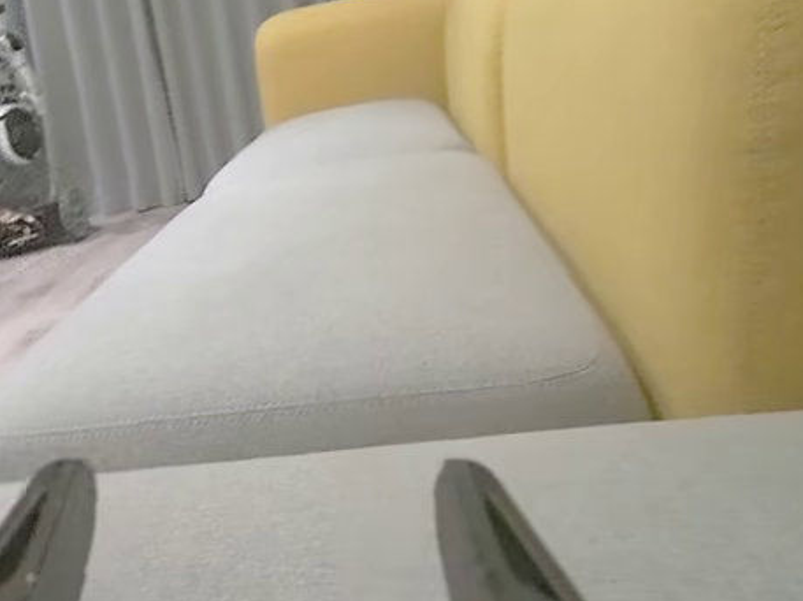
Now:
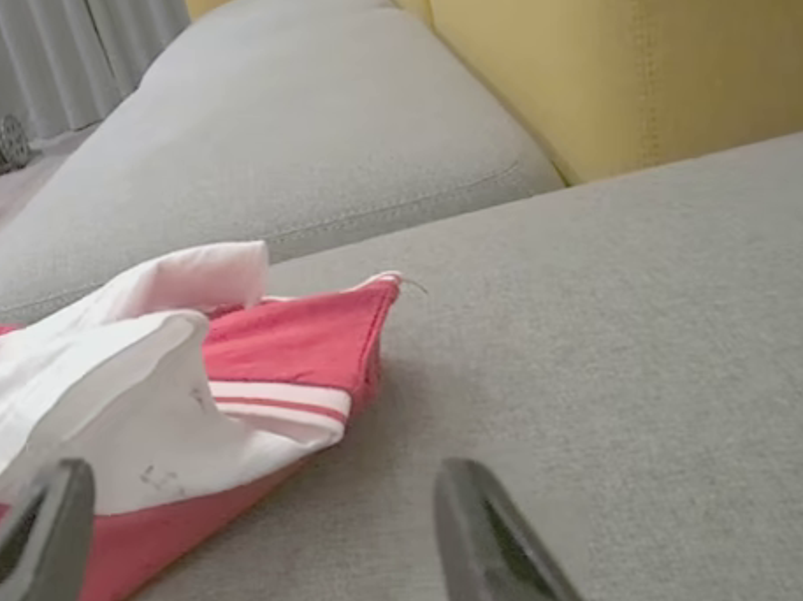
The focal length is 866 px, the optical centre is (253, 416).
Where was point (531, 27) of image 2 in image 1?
[621, 217]
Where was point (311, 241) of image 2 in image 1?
[365, 417]
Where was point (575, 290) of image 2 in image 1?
out of view
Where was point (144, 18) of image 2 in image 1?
[220, 115]
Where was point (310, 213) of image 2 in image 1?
[367, 384]
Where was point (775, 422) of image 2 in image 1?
out of view
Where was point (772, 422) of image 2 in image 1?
out of view
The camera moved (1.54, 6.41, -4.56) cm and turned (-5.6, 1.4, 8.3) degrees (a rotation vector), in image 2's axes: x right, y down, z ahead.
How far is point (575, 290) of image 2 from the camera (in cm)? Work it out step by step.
In image 1: out of view, so can't triangulate
Estimated depth ≈ 34.7 cm
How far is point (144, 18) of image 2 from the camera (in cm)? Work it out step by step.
In image 1: (220, 115)
Lens distortion: small
Without the rotation = (220, 115) rotated by (5.6, -1.4, -8.3) degrees = (146, 26)
Disparity in y = 26 − 18 = 8 px, too small to triangulate
Estimated depth ≈ 362.4 cm
